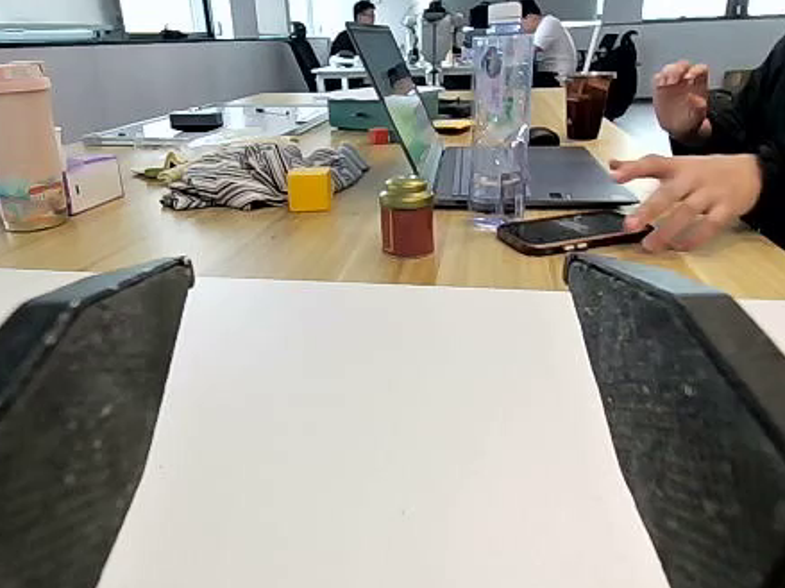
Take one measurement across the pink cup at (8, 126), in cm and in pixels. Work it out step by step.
Physical size ≈ 18.2 cm
Endpoints: (0, 65), (22, 231)
Size in pixels = √((22 − 0)² + (231 − 65)²) = 167 px
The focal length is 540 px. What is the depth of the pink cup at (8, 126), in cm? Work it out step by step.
Depth = focal length × physical size ÷ size in pixels = 540 × 18.2 ÷ 167 = 58.9 cm
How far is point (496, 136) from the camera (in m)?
0.569
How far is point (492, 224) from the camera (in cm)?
59.2
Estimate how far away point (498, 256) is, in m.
0.519
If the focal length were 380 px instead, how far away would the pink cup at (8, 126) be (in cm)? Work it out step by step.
Depth = focal length × physical size ÷ size in pixels = 380 × 18.2 ÷ 167 = 41.4 cm
